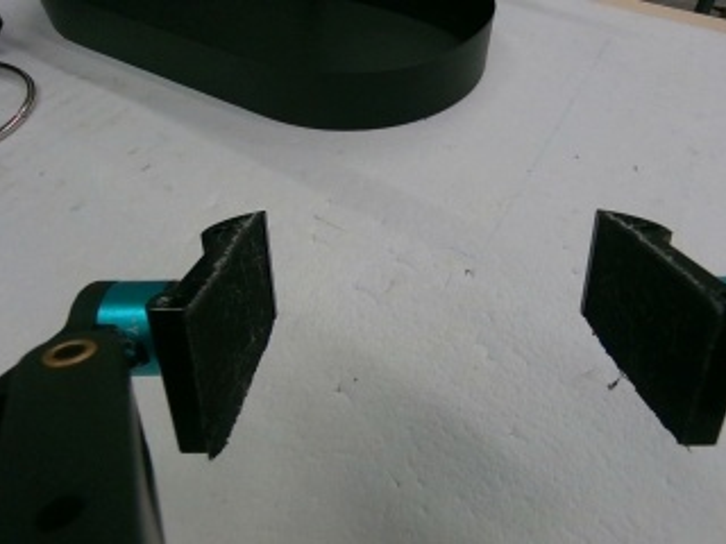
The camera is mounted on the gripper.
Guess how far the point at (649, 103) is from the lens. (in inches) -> 9.6in
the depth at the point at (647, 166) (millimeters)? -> 213mm
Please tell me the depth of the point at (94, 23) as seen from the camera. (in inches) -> 10.7in
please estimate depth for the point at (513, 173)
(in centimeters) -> 21.2cm
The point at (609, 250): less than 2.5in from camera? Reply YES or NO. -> NO
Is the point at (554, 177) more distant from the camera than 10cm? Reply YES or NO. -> YES
